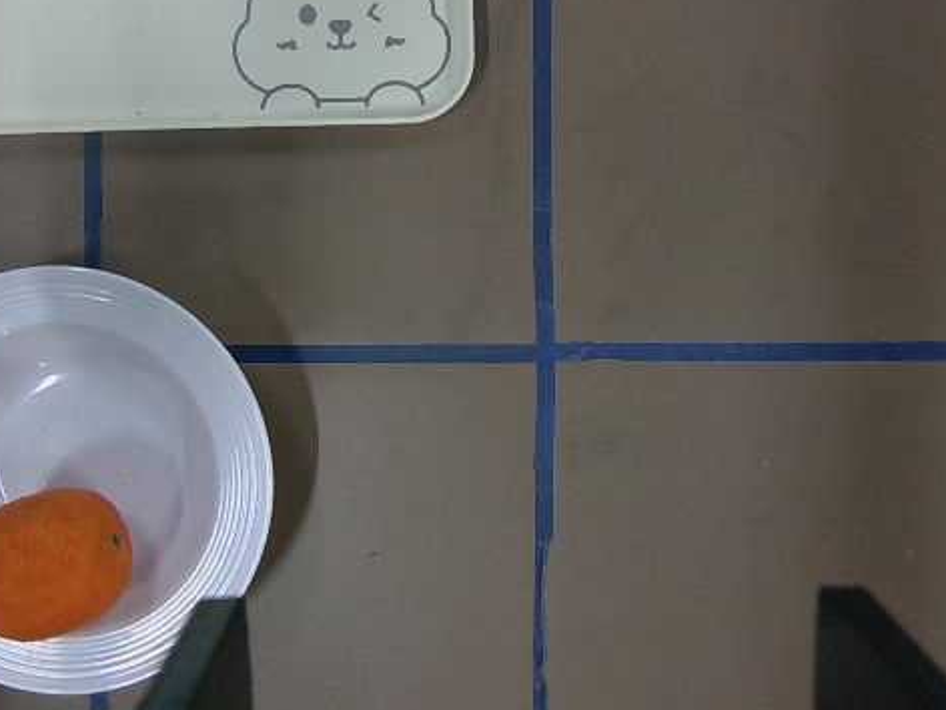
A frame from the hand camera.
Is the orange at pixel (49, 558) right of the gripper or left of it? Left
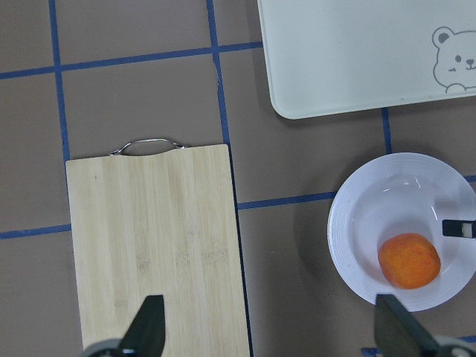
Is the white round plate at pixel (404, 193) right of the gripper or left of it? Right
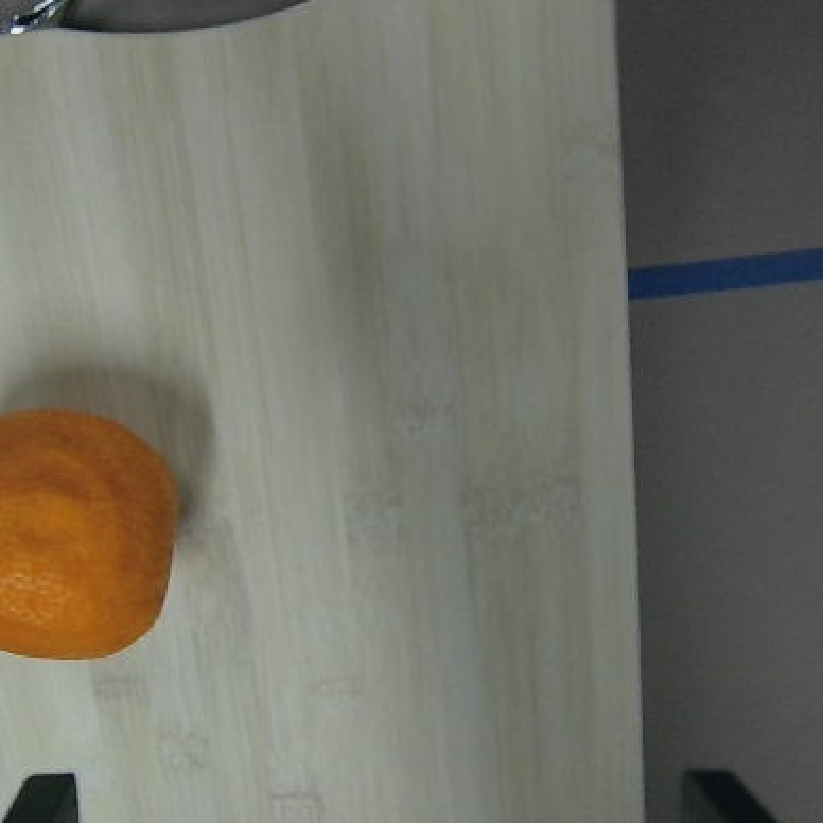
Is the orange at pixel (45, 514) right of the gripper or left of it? Left
